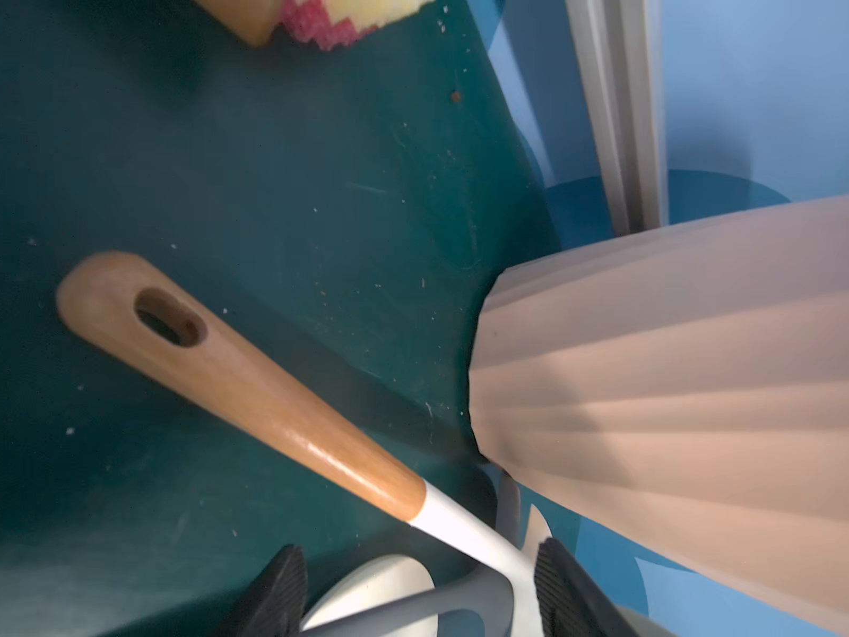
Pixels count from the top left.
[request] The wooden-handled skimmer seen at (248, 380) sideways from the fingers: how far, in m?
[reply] left 0.048
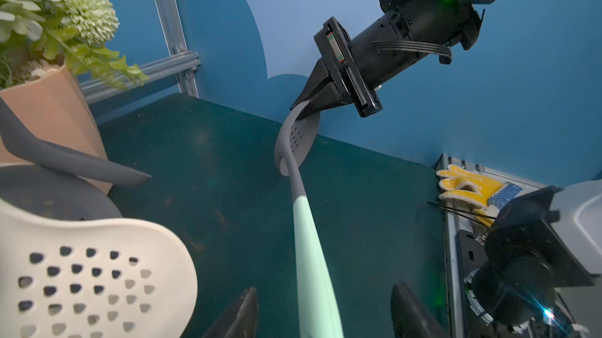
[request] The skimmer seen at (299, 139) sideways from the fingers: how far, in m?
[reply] left 0.030
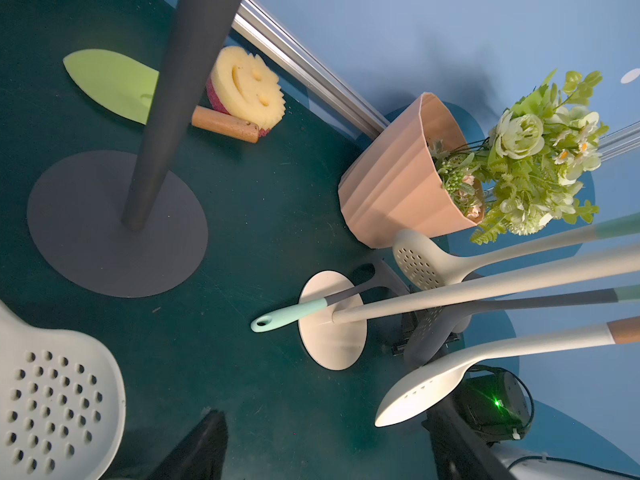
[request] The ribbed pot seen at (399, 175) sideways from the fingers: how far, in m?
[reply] right 0.096
